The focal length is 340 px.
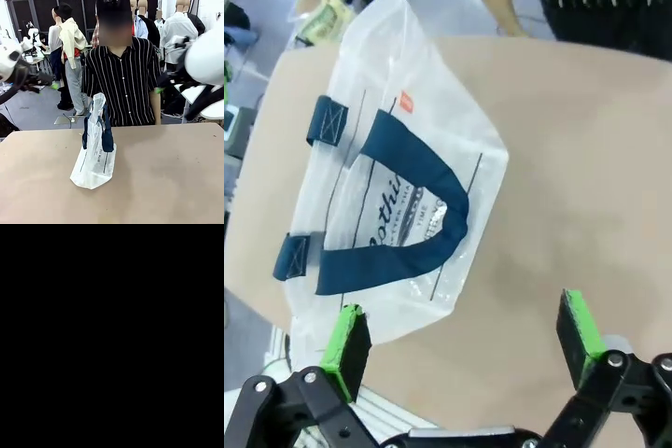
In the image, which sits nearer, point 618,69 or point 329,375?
point 329,375

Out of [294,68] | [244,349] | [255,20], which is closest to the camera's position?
[294,68]

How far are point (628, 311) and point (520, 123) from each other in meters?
0.307

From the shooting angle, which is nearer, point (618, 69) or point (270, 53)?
point (618, 69)

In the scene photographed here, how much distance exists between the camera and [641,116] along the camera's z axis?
421 mm

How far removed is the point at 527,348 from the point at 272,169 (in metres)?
0.597

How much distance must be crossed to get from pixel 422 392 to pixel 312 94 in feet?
2.013

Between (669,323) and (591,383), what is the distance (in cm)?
38.9

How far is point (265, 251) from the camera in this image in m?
0.606

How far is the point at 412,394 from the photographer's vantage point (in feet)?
1.499

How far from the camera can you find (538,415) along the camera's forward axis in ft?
1.296

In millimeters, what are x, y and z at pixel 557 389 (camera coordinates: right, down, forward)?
(149, 220, 395)

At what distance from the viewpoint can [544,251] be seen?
1.436 ft

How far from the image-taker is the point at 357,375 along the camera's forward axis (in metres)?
0.114

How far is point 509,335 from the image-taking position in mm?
431

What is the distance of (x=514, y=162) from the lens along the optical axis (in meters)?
0.474

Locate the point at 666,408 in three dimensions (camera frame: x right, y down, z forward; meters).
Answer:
(0.064, 0.052, 0.071)

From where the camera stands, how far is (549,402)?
1.295 feet

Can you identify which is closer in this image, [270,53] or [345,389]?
[345,389]

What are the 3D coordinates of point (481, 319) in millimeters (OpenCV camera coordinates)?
(46, 131, 447)

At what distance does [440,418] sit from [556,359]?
0.191 metres

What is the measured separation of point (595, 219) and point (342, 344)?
1.298 feet

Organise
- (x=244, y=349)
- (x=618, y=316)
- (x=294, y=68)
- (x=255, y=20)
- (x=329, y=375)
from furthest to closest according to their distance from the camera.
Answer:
(x=255, y=20), (x=244, y=349), (x=294, y=68), (x=618, y=316), (x=329, y=375)
